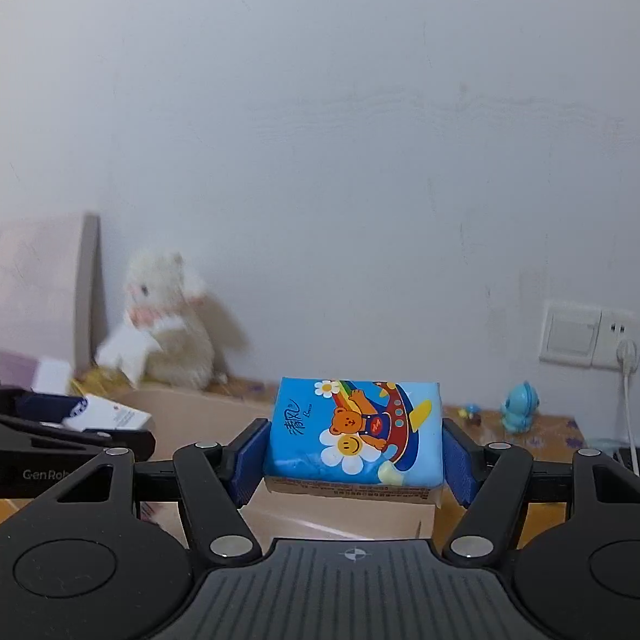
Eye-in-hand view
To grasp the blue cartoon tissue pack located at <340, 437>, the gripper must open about 5.2cm.
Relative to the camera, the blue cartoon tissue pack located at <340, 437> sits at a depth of 12.1cm.
